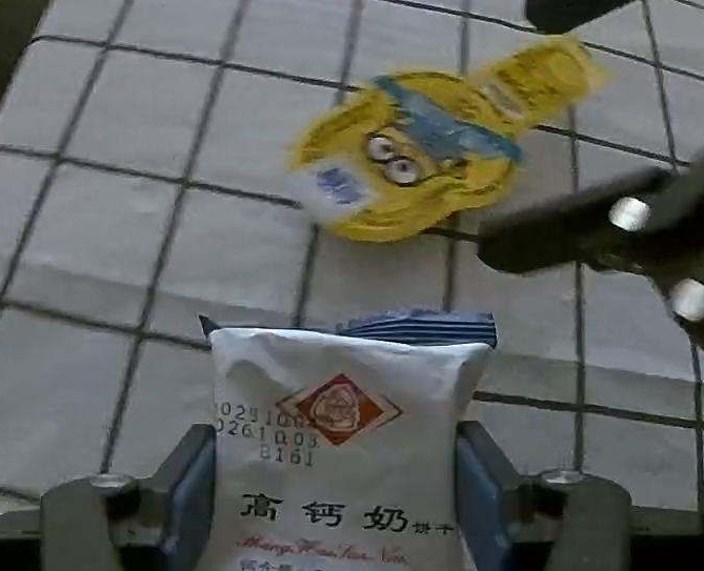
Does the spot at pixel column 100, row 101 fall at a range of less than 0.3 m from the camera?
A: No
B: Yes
B
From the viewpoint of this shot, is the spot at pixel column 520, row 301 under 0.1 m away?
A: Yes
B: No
B
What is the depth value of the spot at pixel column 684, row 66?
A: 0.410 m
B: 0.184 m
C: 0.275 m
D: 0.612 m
C
